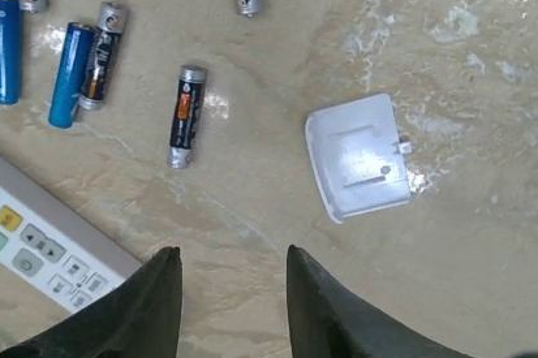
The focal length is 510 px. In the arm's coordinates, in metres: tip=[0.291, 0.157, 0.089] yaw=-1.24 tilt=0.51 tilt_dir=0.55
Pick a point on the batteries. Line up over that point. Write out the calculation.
Batteries: pixel (106, 54)
Going straight down, the gripper lands at: (255, 172)
Offset right in the image ≈ -0.057 m
Offset up in the image ≈ 0.049 m
Image right, in the arm's axes = (cos(yaw), sin(yaw)) = (cos(-1.24), sin(-1.24)) = (0.325, -0.946)
Image up, in the arm's axes = (-sin(yaw), cos(yaw)) = (0.946, 0.325)
Move = offset right * image right + offset up * image up = -0.057 * (0.325, -0.946) + 0.049 * (0.946, 0.325) = (0.028, 0.070) m
Target = tip + move = (0.291, 0.157) + (0.028, 0.070) = (0.319, 0.227) m
Length of the move = sqrt(0.028^2 + 0.070^2) = 0.075 m
Lined up to begin with (within 0.02 m)? 0.075 >= 0.02, so no
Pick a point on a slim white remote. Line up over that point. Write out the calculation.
Slim white remote: pixel (7, 212)
Going straight down, the gripper lands at: (255, 172)
Offset right in the image ≈ -0.106 m
Offset up in the image ≈ -0.017 m
Image right, in the arm's axes = (cos(yaw), sin(yaw)) = (cos(-1.24), sin(-1.24)) = (0.325, -0.946)
Image up, in the arm's axes = (-sin(yaw), cos(yaw)) = (0.946, 0.325)
Move = offset right * image right + offset up * image up = -0.106 * (0.325, -0.946) + (-0.017) * (0.946, 0.325) = (-0.051, 0.095) m
Target = tip + move = (0.291, 0.157) + (-0.051, 0.095) = (0.240, 0.252) m
Length of the move = sqrt((-0.051)^2 + 0.095^2) = 0.108 m
Lined up to begin with (within 0.02 m)? 0.108 >= 0.02, so no
